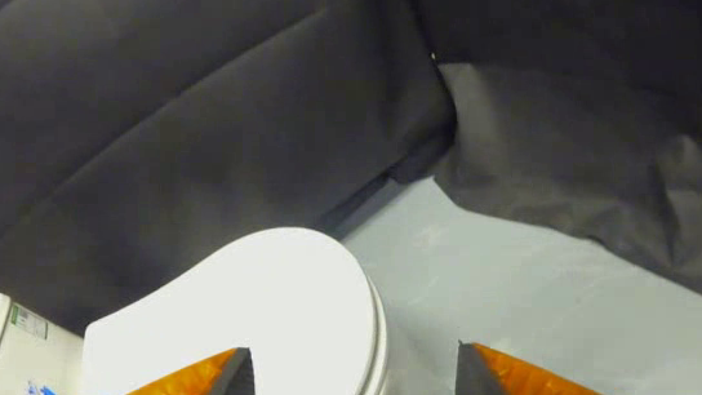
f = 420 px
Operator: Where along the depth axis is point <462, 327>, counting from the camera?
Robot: Somewhere near 70.0 cm.
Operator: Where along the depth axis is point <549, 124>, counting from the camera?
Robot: Somewhere near 73.8 cm.
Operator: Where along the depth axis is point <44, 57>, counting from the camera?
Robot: Somewhere near 56.7 cm.
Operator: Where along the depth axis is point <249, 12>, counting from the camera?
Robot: Somewhere near 66.9 cm.
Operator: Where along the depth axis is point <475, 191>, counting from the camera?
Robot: Somewhere near 94.4 cm.
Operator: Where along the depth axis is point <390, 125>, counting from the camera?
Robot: Somewhere near 94.4 cm.
